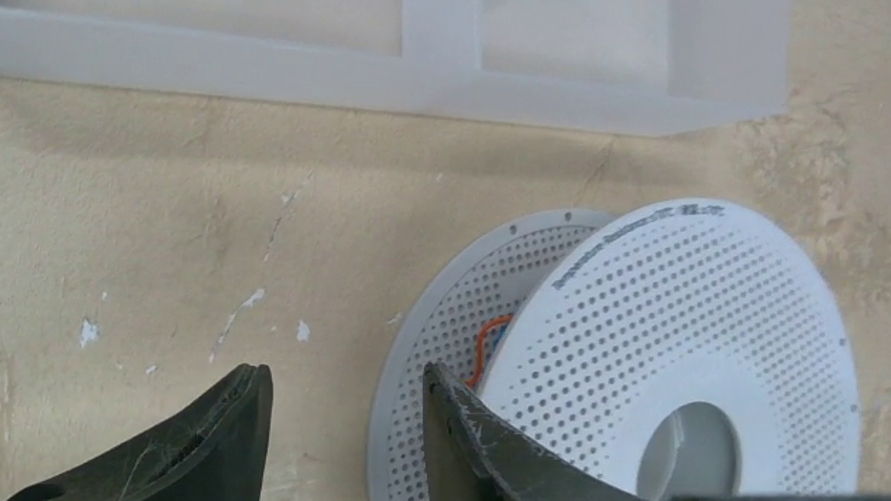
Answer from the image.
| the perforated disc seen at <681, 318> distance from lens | 20.8 cm |
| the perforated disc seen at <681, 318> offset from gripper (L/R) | Right by 11.1 cm |
